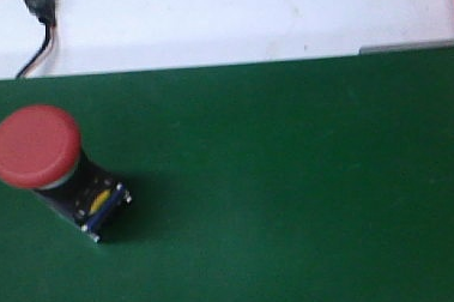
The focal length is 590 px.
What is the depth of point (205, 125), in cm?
32.0
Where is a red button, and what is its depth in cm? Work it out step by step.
Pixel: (34, 149)
Opposite edges: (35, 104), (35, 187)
Apparent size = 187 - 104 = 83 px
Physical size: about 3.5 cm
Distance = focal length * physical size / apparent size = 590 * 3.5 / 83 = 24.9 cm
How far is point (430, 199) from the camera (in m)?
0.289
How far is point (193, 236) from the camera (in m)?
0.297
